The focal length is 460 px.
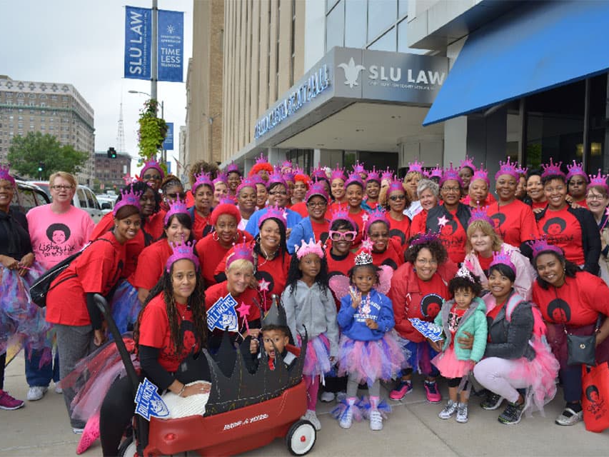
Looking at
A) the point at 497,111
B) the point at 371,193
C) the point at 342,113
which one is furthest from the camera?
the point at 342,113

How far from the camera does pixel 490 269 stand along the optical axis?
372 centimetres

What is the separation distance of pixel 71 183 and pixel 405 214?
3.61 metres

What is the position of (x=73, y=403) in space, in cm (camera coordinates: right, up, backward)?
(-157, -119, -317)

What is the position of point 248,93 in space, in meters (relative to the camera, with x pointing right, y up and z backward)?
(-4.15, 9.92, -33.89)

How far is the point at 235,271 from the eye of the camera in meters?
3.35

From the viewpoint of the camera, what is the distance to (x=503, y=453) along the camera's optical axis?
123 inches

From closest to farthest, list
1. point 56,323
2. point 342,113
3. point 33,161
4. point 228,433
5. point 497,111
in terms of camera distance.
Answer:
point 228,433 < point 56,323 < point 497,111 < point 342,113 < point 33,161

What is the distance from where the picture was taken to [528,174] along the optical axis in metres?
5.78

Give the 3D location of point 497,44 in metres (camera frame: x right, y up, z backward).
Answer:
(3.13, 2.99, -7.37)

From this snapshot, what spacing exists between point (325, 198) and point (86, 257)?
227 centimetres

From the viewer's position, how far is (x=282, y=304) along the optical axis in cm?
360

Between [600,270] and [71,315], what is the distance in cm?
488

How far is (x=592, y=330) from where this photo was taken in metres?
3.58

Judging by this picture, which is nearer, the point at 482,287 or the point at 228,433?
the point at 228,433

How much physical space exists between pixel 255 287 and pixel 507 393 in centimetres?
212

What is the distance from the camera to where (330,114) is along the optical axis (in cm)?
1158

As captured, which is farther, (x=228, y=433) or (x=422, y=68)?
(x=422, y=68)

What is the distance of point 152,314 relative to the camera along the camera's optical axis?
296cm

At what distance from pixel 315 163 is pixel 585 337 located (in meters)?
20.0

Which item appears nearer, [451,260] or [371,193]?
[451,260]

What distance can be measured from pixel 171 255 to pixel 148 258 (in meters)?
0.21

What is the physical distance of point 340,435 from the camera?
337 cm
